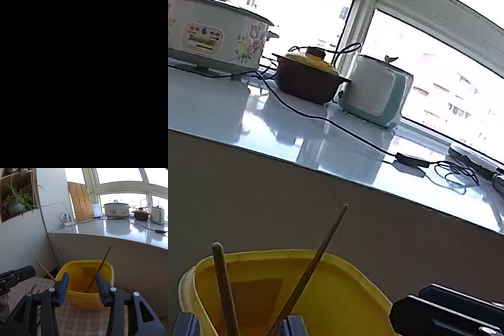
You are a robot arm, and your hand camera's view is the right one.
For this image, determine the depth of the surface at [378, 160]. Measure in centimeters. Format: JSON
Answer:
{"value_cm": 54.1}
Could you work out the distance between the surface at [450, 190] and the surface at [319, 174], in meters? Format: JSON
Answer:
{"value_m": 0.262}
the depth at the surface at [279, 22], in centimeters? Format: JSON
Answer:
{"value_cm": 106.3}
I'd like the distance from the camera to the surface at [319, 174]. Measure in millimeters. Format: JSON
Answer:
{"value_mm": 370}
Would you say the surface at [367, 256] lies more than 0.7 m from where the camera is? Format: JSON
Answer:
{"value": false}
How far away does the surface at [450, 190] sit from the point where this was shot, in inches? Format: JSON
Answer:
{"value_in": 21.9}
